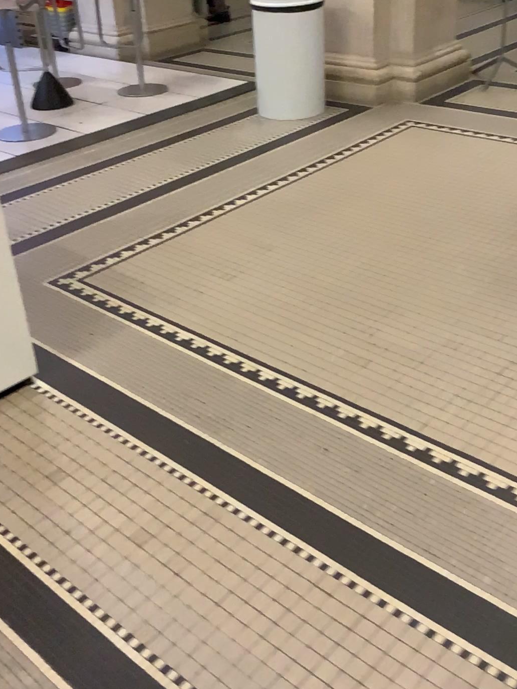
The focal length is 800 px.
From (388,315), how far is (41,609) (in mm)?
1559

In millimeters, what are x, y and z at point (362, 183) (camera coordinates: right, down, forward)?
(520, -805, 3993)

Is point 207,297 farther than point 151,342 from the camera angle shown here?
Yes

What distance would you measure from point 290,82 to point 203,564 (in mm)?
3614

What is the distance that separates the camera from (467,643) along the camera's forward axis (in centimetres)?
170

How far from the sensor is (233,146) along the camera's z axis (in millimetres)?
4612

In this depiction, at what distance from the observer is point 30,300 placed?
3.11m

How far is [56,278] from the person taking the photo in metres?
3.27

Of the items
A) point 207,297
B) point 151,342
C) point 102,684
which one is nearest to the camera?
point 102,684

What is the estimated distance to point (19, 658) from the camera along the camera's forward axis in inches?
68.0

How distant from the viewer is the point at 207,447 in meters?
2.29

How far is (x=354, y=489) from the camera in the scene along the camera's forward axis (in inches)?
83.4

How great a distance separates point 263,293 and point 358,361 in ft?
1.90

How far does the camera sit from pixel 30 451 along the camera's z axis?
232cm

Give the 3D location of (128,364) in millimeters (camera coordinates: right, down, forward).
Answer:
(-435, 67, 2692)

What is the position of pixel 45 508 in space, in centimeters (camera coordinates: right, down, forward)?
(-55, 42, 212)

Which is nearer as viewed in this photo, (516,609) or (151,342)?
(516,609)

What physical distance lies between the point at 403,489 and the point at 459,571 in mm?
295

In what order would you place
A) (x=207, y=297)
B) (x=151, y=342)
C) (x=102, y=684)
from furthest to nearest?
(x=207, y=297), (x=151, y=342), (x=102, y=684)

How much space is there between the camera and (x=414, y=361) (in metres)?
2.61

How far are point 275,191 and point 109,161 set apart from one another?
1.12m

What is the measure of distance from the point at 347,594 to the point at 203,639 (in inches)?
13.0
